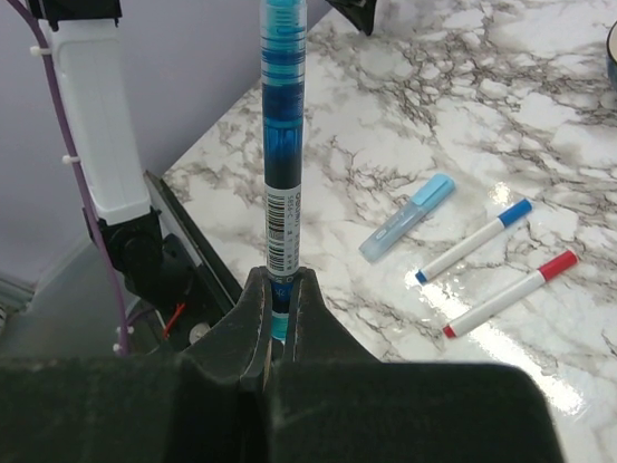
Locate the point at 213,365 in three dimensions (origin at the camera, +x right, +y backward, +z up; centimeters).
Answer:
(-1.6, -7.3, -2.2)

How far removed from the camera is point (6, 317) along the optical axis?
28.39 inches

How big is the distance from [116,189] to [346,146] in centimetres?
27.8

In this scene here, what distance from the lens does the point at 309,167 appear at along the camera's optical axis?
1.880 feet

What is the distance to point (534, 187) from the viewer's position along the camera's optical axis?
0.409 meters

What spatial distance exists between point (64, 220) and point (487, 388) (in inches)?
32.43

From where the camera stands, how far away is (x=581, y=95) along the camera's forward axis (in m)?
0.435

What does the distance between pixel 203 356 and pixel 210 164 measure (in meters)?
0.641

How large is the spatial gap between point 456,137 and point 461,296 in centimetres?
18.8

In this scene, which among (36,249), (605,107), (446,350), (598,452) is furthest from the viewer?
(36,249)

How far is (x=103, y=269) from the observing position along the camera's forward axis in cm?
68.8

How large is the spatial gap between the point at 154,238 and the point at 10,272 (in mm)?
411

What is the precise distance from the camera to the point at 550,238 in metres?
0.379

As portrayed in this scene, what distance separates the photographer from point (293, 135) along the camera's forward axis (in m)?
0.103

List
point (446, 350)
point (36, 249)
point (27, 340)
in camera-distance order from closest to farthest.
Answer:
point (446, 350) → point (27, 340) → point (36, 249)

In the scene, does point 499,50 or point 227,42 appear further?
point 227,42

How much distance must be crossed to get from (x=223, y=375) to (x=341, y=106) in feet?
1.890

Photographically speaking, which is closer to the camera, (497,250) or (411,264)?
(497,250)

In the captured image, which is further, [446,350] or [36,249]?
[36,249]

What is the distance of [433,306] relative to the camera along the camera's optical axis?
0.399 metres

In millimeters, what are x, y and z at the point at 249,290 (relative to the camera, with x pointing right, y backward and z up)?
(-16, -117, -16)

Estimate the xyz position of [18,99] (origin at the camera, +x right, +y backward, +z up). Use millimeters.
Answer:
(-413, -609, 187)

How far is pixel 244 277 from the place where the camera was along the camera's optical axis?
1.738 feet
